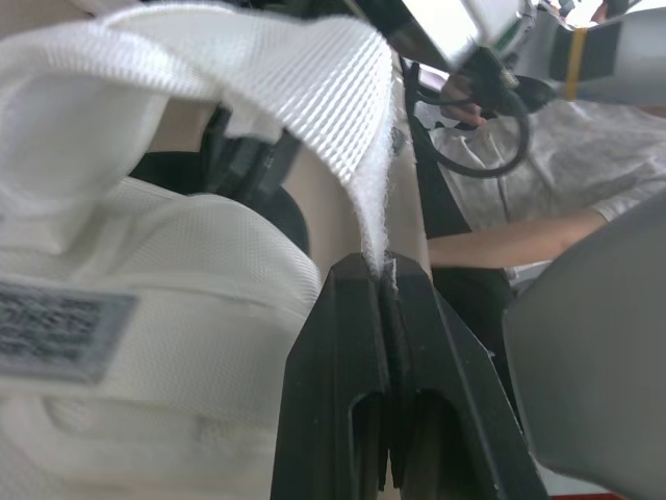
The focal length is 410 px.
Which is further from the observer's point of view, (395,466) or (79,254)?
(79,254)

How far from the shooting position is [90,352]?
0.079 m

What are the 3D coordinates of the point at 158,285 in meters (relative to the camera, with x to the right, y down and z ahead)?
(-0.041, 0.008, 0.096)

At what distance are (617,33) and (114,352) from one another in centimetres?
36.2

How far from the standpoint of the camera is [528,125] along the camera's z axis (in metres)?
0.181

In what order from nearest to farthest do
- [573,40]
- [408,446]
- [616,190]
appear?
1. [408,446]
2. [573,40]
3. [616,190]

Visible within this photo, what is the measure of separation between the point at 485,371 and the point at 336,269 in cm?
3.1

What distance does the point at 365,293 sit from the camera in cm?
7.1

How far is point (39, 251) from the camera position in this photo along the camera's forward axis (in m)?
0.086

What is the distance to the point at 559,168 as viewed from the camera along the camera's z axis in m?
0.808

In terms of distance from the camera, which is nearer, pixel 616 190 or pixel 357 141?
pixel 357 141

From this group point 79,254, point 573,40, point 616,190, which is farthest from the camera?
point 616,190

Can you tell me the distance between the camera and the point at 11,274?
0.081m

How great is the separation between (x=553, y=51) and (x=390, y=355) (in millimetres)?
326

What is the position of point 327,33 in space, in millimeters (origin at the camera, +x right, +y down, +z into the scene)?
(-2, -41, 78)

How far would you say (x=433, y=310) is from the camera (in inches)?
2.72

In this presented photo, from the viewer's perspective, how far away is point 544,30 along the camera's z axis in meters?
0.296

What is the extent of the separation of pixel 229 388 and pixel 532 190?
0.874 m

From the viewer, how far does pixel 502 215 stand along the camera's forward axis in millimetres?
857

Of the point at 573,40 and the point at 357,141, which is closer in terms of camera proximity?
the point at 357,141

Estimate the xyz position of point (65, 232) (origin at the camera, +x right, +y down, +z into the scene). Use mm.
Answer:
(-60, -4, 90)

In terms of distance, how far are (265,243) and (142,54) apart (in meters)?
0.060
